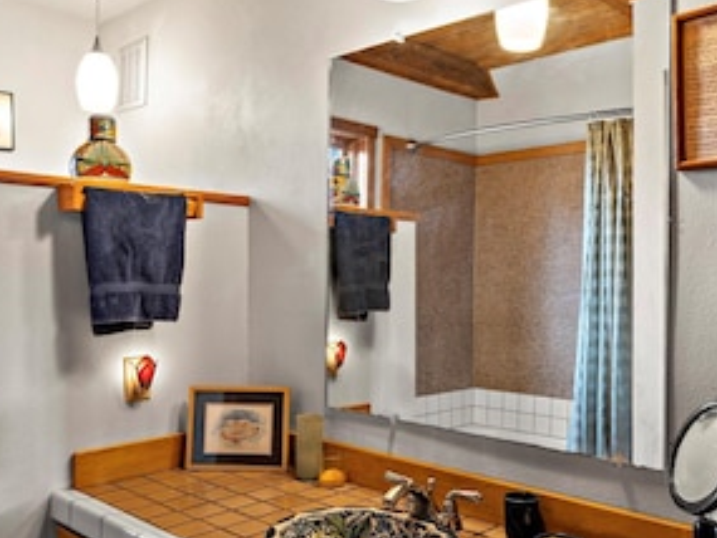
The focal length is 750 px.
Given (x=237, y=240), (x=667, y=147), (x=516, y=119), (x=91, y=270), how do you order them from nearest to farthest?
(x=667, y=147) → (x=516, y=119) → (x=91, y=270) → (x=237, y=240)

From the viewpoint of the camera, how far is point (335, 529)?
1.52m

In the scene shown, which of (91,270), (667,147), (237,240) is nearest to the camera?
(667,147)

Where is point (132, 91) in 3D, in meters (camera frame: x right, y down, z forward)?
(-0.82, -0.65, 2.81)

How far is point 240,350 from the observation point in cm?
227

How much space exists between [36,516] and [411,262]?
1.10 meters

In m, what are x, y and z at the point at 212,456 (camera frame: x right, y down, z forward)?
(-0.39, 0.51, 2.06)

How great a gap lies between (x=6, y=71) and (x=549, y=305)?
228 centimetres

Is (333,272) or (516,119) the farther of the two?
(333,272)

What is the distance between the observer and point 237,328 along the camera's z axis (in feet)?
7.42

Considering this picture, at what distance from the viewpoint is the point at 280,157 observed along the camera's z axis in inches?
85.8

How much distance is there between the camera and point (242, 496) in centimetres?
180

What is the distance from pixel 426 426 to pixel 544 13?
948 millimetres

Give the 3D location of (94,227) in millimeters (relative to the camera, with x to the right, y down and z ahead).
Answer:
(-635, -100, 1857)

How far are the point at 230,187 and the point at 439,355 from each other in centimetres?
98

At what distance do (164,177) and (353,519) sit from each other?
61.0 inches

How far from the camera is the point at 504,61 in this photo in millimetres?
1599

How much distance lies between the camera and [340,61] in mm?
1978

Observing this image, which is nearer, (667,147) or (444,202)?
(667,147)

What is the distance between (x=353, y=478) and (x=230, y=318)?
637 millimetres

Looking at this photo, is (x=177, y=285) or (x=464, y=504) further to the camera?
(x=177, y=285)

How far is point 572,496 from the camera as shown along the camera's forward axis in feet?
4.75

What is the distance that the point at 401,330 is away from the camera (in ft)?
5.97
